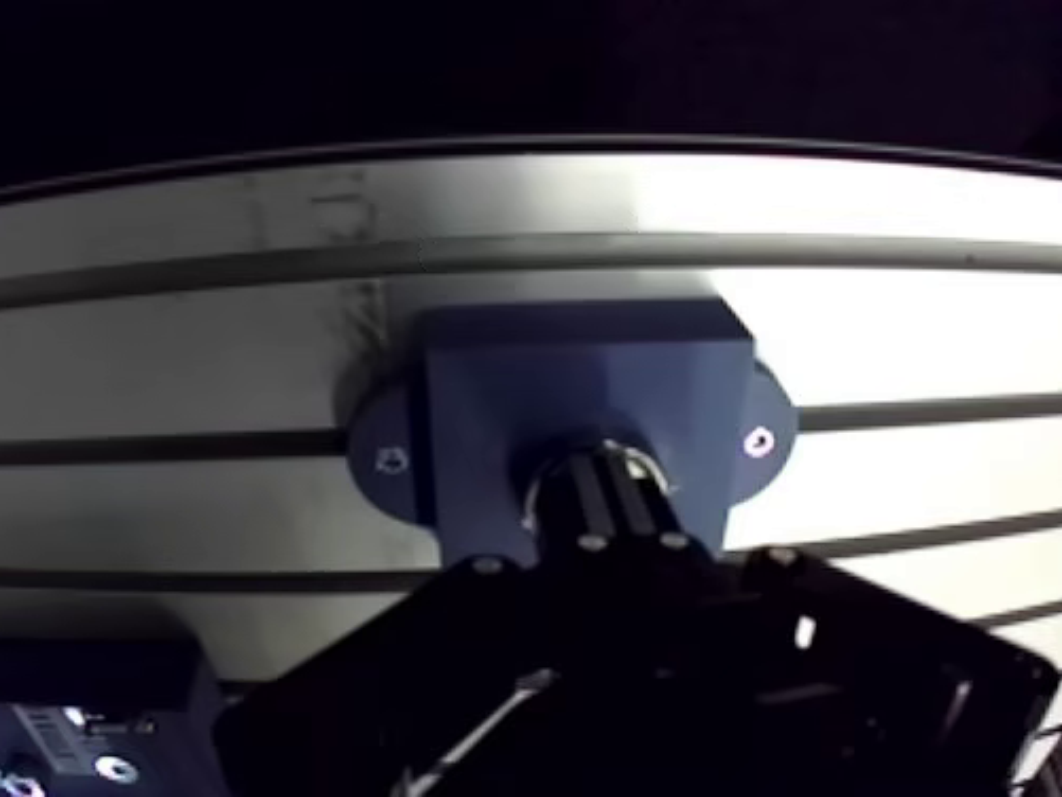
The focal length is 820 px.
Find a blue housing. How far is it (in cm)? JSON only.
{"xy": [490, 382], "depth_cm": 17.9}
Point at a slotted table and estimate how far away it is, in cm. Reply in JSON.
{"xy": [957, 319], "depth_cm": 19.8}
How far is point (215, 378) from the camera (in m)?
0.205
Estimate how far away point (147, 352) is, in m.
0.201
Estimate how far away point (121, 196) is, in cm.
18.0
